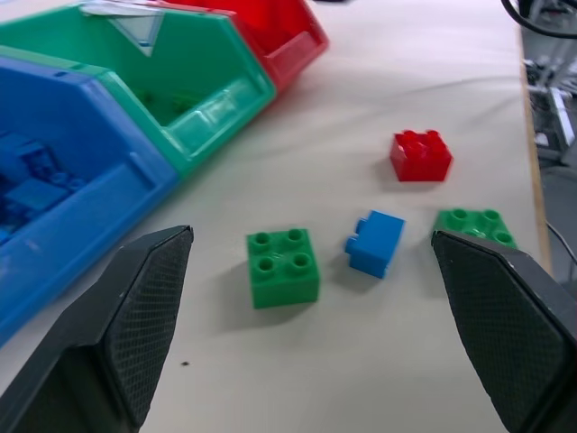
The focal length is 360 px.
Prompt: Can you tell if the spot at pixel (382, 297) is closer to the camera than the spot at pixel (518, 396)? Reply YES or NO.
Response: NO

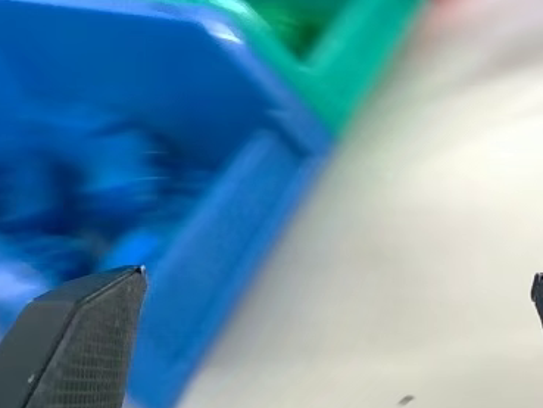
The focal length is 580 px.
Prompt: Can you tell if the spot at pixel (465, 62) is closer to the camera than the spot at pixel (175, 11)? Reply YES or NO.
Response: NO

